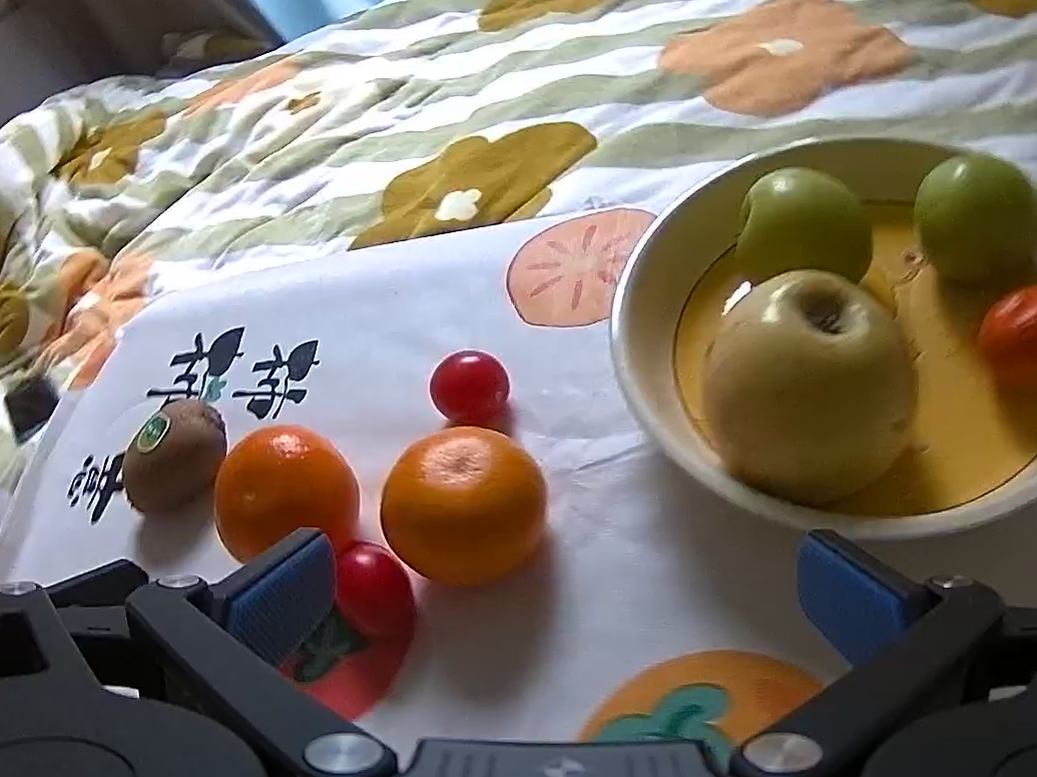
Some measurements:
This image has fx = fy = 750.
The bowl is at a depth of 32.1 centimeters.
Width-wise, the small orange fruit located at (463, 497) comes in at 5.8 centimeters.
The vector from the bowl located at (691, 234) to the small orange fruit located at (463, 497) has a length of 15.5 centimeters.
